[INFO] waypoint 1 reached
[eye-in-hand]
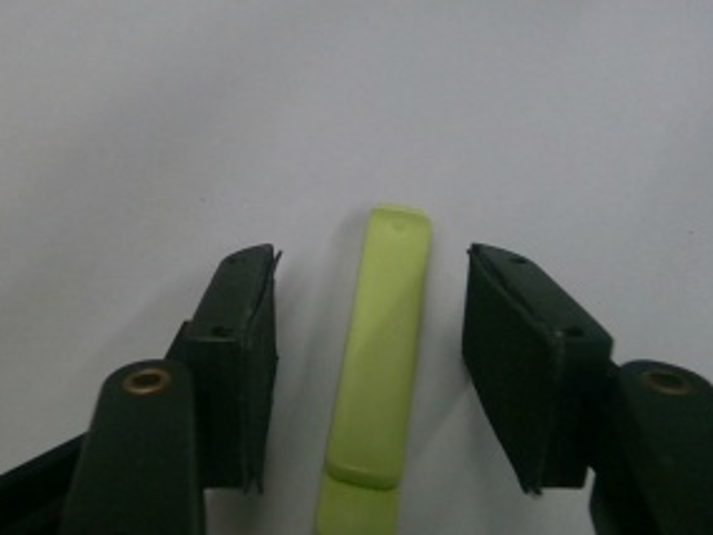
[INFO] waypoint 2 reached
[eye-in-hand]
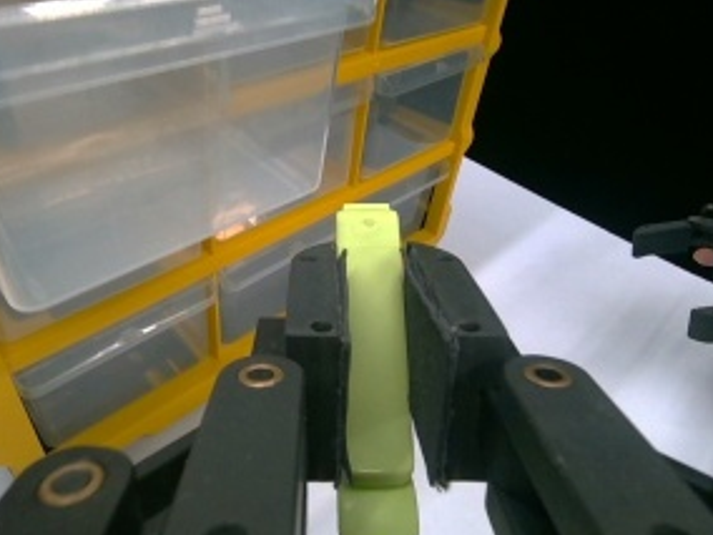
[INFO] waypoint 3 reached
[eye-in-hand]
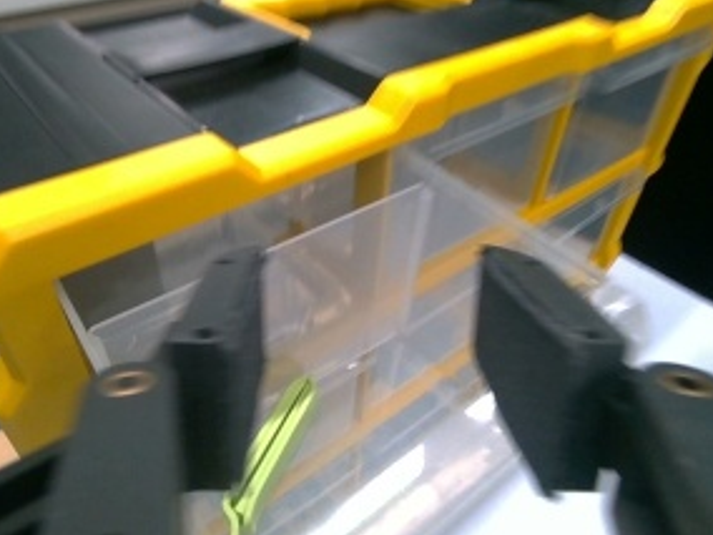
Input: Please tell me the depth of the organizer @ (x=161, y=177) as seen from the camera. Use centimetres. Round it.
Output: 13 cm from the camera.
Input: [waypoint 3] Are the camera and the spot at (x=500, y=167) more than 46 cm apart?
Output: No
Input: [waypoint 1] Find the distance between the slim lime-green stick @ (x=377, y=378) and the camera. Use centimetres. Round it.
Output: 10 cm or so.
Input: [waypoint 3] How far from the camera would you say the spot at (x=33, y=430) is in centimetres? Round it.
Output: The spot at (x=33, y=430) sits about 14 cm away.
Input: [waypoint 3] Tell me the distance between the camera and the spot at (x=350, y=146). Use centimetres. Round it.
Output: Around 17 cm.
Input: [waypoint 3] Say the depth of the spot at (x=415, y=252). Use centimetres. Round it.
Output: Its depth is about 20 cm.
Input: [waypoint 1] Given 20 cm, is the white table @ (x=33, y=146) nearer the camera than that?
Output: Yes
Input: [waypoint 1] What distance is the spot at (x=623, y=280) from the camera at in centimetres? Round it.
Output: Roughly 12 cm from the viewpoint.
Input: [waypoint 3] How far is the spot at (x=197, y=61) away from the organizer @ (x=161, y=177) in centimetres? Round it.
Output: They're about 8 cm apart.
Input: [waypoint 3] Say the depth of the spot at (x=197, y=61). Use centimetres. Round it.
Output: 19 cm from the camera.
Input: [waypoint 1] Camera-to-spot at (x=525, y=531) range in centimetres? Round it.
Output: Maybe 10 cm.
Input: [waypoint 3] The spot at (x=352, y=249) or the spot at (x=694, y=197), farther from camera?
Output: That's the spot at (x=694, y=197).
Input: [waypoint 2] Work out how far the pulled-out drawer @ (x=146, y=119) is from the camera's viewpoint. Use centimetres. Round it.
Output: It's 14 cm away.
